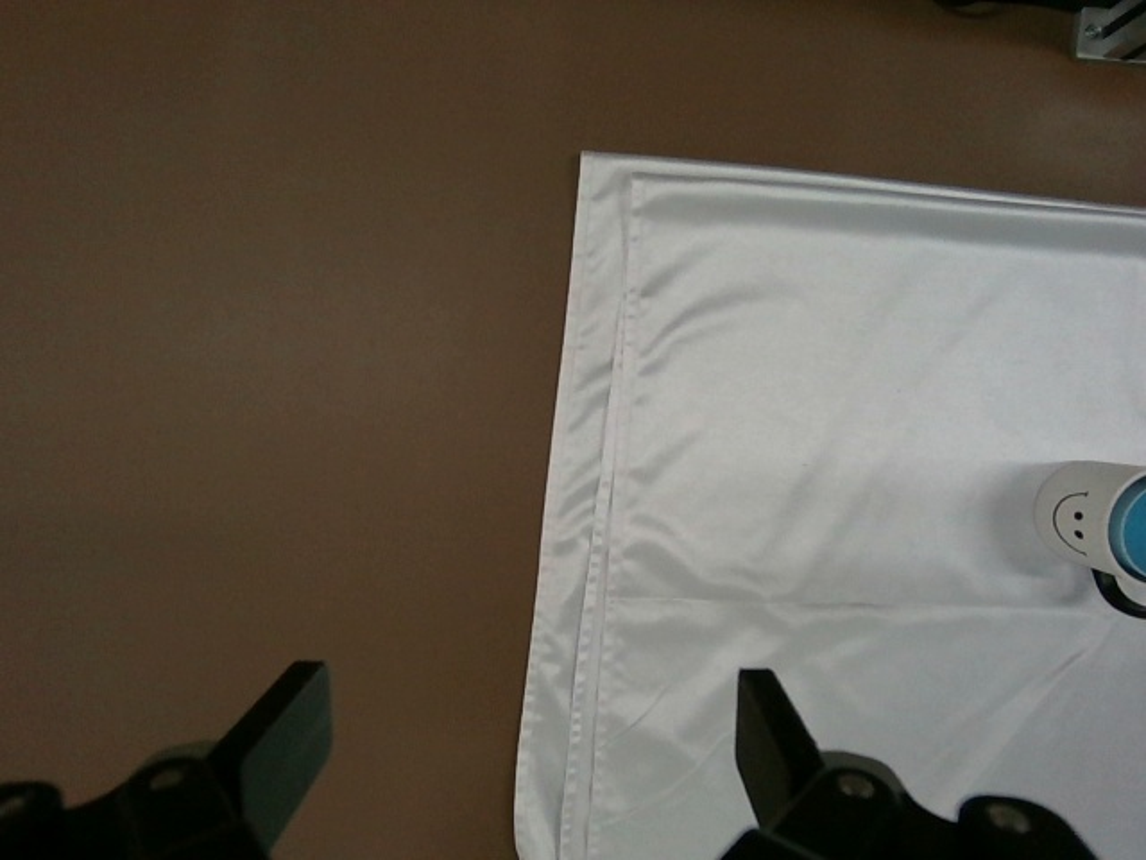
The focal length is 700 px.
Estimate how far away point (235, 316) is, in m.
0.582
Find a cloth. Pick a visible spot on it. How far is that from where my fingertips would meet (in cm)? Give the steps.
Where the fingertips would meet: at (535, 700), depth ≈ 16.4 cm
Cloth: at (829, 377), depth ≈ 59.0 cm
Ahead = object depth - fingertip depth = 59.0 - 16.4 = 42.6 cm
Right of the fingertips ≈ 22.4 cm
Down from the fingertips ≈ -11.4 cm
Distance = √(ahead² + right² + down²) = √(42.6² + 22.4² + (-11.4)²) = 49.5 cm
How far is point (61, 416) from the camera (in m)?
0.583
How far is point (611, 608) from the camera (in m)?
0.598
